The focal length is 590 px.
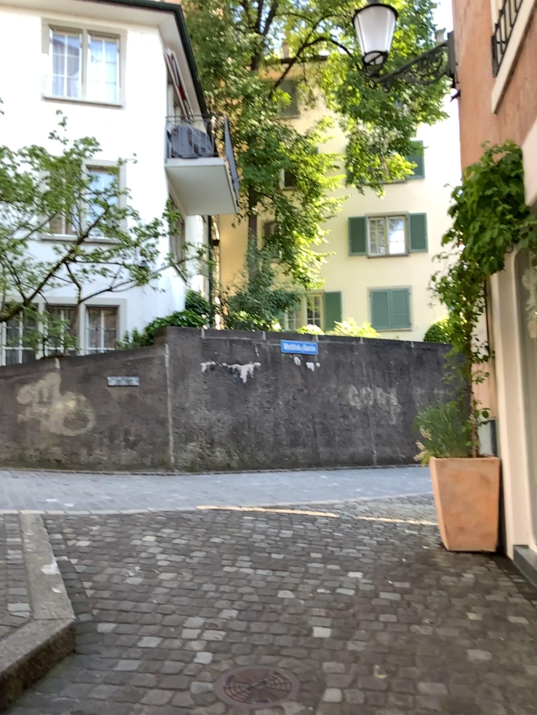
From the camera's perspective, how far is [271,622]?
263 cm

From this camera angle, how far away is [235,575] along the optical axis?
3234 millimetres

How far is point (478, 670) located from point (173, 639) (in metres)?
1.20

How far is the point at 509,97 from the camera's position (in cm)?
325

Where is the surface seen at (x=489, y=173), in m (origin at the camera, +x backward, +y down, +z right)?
(-3.24, -0.99, 1.20)

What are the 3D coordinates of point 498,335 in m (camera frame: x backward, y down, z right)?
(-3.93, -0.13, 1.51)

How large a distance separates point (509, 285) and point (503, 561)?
174 cm

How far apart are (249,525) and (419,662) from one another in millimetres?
2183

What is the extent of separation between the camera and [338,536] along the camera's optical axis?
4.11 meters

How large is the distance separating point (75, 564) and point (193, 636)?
1176mm

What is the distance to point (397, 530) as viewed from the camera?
4.39 metres

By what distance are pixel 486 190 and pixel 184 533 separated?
2.85 m

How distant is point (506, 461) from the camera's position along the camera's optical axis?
12.6 feet

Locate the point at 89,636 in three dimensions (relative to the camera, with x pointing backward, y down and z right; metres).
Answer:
(-2.52, 1.19, -0.76)

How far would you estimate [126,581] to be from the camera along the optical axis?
10.3 ft

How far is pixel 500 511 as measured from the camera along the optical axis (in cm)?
402

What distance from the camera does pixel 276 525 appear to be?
4359 mm
